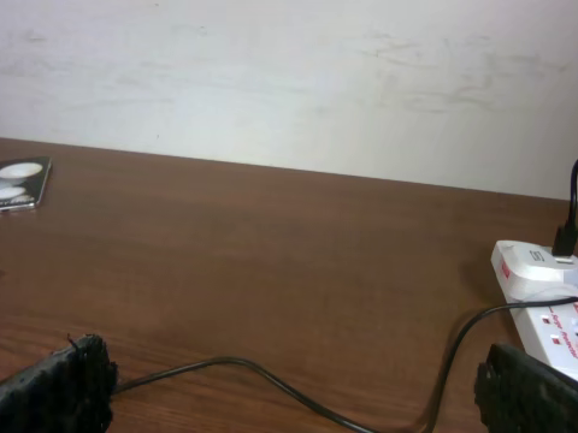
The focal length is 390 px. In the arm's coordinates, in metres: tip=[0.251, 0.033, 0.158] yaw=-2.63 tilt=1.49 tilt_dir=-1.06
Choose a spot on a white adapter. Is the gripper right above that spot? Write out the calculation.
White adapter: pixel (566, 338)
Where the gripper would land: below the picture
Error right in the picture ≈ 0.210 m
Error up in the picture ≈ 0.152 m
Picture right, in the arm's axes = (cos(yaw), sin(yaw)) = (cos(-2.63), sin(-2.63)) = (-0.872, -0.490)
Picture up, in the arm's axes = (-sin(yaw), cos(yaw)) = (0.490, -0.872)
Move = error right · picture right + error up · picture up = 0.210 · (-0.872, -0.490) + 0.152 · (0.490, -0.872) = (-0.109, -0.235) m
Target = tip + move = (0.251, 0.033) + (-0.109, -0.235) = (0.142, -0.202) m
Length of the move = √((-0.109)² + (-0.235)²) = 0.259 m
Lined up (within 0.02 m)? 0.259 ≥ 0.02, so no
